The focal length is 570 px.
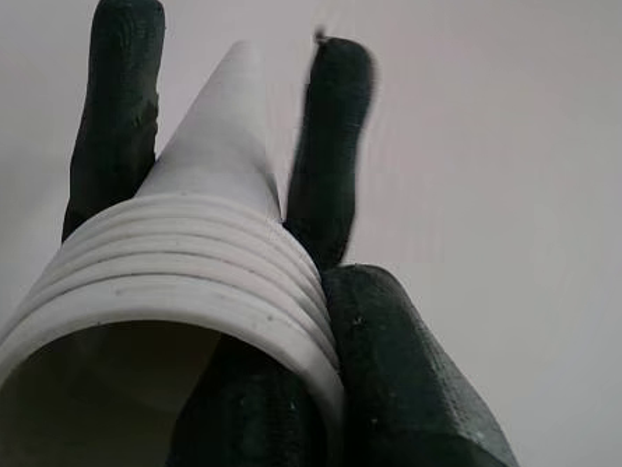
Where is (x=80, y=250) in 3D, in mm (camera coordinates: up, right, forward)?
(-2, -28, 68)

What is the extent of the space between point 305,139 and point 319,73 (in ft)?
0.045

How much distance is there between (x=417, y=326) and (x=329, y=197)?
5.3 cm

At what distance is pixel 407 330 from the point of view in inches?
2.67

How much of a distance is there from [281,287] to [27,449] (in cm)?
4.1

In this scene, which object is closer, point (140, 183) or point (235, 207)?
point (235, 207)

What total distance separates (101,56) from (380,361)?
0.092 metres

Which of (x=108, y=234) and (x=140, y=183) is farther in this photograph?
(x=140, y=183)

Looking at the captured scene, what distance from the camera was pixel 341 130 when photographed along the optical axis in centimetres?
11.7

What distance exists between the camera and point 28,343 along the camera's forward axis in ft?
0.196

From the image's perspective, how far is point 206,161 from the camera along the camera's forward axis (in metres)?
0.123

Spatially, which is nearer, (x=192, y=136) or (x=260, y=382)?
(x=260, y=382)

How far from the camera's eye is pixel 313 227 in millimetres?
119

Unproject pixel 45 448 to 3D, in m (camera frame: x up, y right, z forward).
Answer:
(-0.030, -0.036, 0.075)

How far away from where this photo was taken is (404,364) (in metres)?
0.063

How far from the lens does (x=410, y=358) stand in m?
0.064

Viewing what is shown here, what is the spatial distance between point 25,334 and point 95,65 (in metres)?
0.078

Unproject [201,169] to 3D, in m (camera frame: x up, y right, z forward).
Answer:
(0.013, -0.023, 0.117)

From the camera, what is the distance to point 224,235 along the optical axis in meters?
0.070

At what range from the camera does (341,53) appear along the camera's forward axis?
0.117 meters
